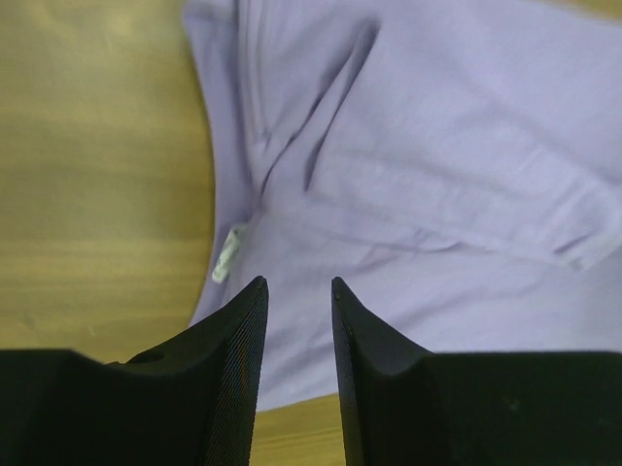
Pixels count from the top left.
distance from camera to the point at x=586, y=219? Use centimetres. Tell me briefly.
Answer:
About 24.9 centimetres from the camera.
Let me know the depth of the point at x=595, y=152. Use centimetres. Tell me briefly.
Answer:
Estimated at 23.0 centimetres.
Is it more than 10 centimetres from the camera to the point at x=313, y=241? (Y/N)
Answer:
Y
